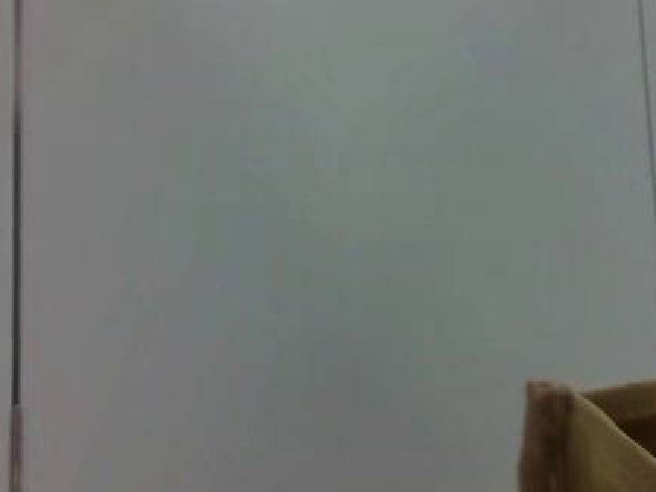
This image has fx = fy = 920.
Q1. the camera and the spot at (245, 308) more than 24 centimeters apart? Write 1 for yes and 0 for no.
A1. 1

Q2. How far does the spot at (429, 360) sit from the spot at (245, 308)? No need to be exact.
A2. 12 centimeters

Q3. Depth to the spot at (498, 482), please. No need to be exact.
A3. 54 centimeters

Q4. How distant is the spot at (110, 334) from the spot at (384, 459)? No need to be exact.
A4. 17 centimeters

